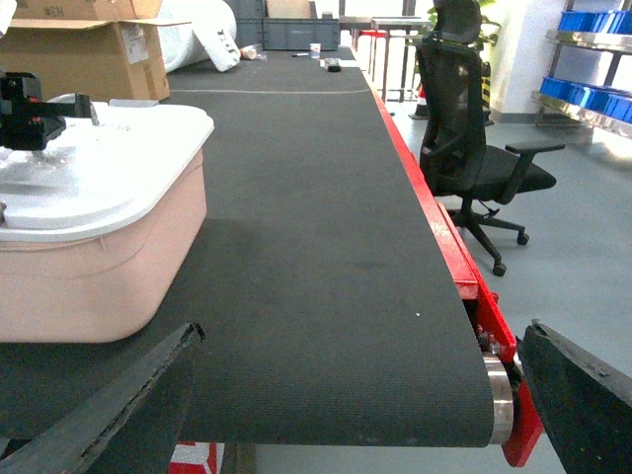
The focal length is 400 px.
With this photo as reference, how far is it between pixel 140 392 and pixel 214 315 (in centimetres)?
36.3

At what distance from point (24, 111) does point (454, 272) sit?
0.473 m

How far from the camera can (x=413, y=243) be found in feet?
1.838

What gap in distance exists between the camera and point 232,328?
0.413 m

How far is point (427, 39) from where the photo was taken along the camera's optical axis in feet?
5.147

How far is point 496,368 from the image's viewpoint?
1.270 ft

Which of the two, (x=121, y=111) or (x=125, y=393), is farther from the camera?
(x=121, y=111)

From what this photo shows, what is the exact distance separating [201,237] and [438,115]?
1.538 metres

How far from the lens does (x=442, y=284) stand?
0.476 m

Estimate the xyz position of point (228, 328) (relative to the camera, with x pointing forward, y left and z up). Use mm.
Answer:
(413, 96, -87)

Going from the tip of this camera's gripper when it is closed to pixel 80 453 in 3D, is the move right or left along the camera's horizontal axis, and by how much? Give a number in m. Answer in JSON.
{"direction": "left", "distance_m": 0.047}

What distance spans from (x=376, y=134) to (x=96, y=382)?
2.797ft

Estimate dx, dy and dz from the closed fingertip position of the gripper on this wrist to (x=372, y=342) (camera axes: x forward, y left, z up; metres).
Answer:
(0.298, -0.043, -0.075)

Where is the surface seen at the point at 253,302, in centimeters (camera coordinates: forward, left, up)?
(44.7, 7.7, -6.5)

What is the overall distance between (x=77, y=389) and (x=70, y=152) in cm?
23.2

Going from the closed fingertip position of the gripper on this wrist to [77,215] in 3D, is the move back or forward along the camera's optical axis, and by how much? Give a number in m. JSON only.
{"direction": "forward", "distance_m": 0.186}

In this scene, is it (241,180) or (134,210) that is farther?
(241,180)

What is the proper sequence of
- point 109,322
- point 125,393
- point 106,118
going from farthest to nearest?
point 106,118, point 109,322, point 125,393

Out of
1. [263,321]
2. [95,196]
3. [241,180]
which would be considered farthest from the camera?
[241,180]

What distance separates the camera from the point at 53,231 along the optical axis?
28.6 centimetres

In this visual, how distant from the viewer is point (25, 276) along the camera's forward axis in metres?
0.315

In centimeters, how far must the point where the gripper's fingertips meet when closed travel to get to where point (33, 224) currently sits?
28.7

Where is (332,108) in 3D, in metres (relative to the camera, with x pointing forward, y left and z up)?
(1.270, -0.036, 0.442)

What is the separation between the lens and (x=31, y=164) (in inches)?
14.60

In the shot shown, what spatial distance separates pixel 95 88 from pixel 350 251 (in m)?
1.069

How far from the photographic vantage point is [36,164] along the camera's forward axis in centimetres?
37.1

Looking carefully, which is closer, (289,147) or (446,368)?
(446,368)
